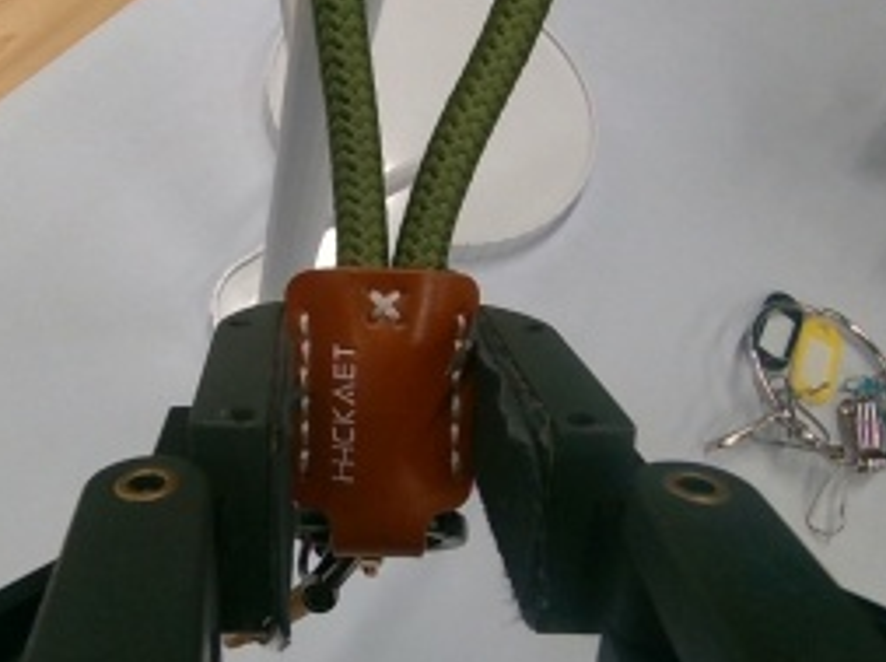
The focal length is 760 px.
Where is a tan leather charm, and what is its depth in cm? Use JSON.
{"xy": [376, 320], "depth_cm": 9.6}
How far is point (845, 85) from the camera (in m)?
0.45
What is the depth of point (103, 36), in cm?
37.5
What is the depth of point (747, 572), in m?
0.06
